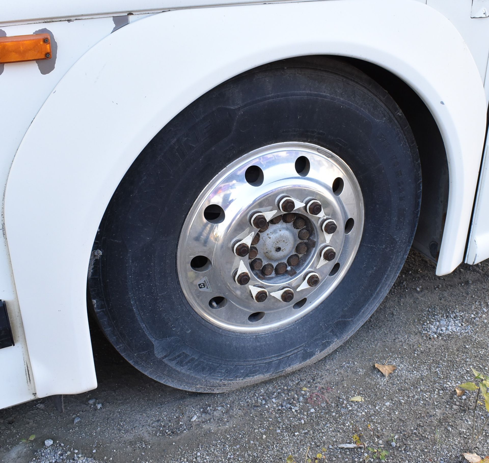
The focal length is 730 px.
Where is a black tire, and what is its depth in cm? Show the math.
Position in the image: (184, 175)
Opposite edges: (122, 353), (382, 90)
Size in the image = √((382 − 122)² + (353 − 90)²) = 370 px
Real size ≈ 104.0 cm
Distance from the camera = focal length × real size / size in the image = 730 × 104.0 / 370 = 205.2 cm
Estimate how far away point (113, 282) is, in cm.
197.2
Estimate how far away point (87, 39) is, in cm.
171.6
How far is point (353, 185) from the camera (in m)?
2.207
